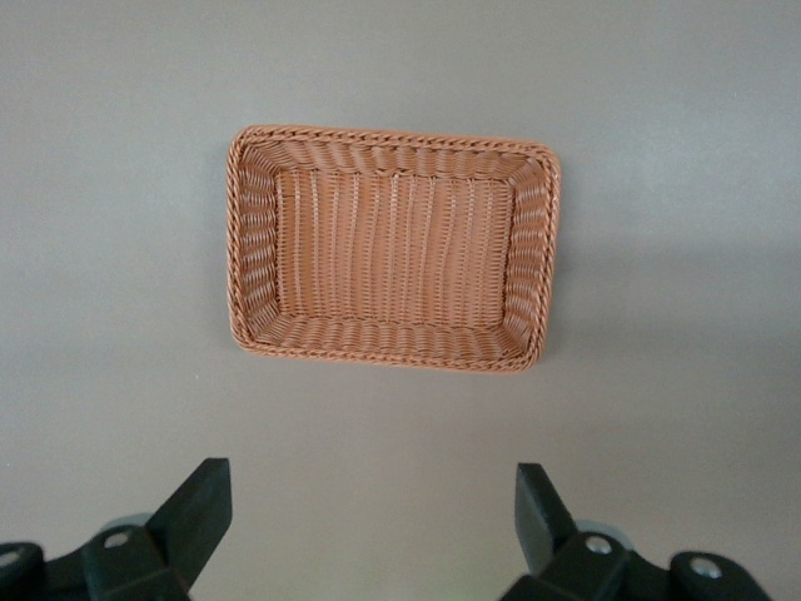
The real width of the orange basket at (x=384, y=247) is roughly 9.5 inches.
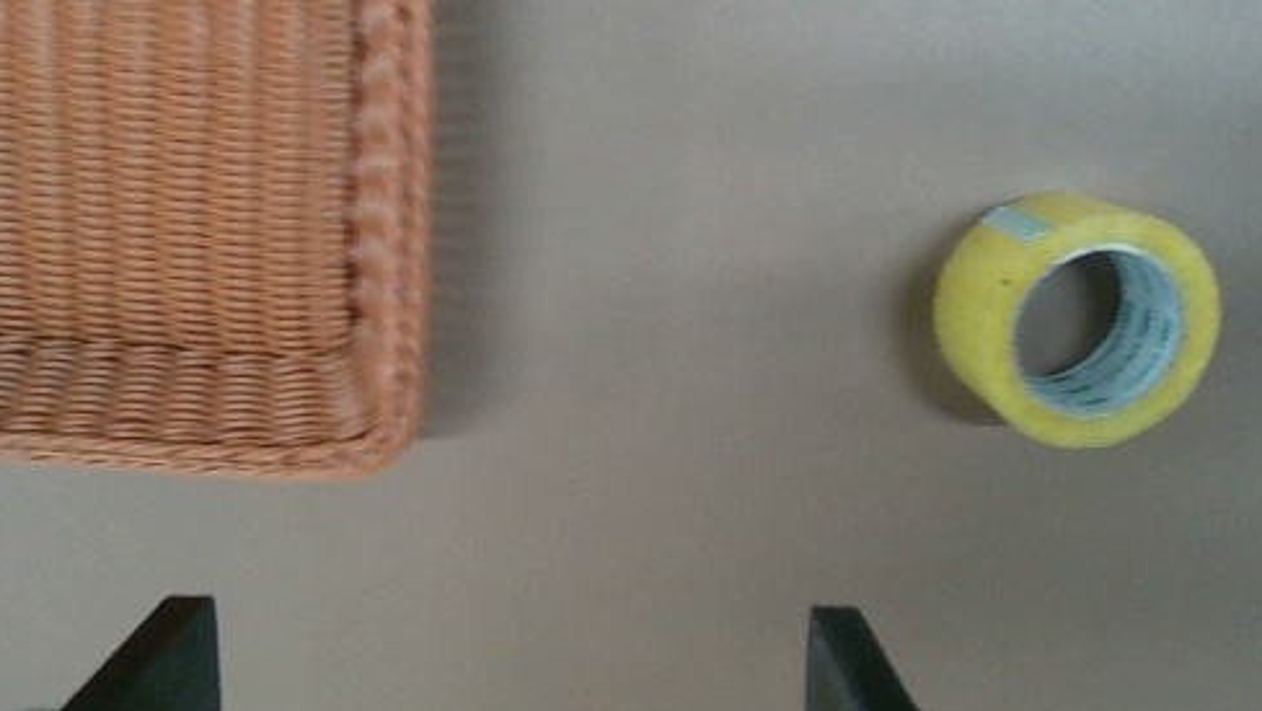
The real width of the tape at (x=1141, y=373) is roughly 4.8 inches.
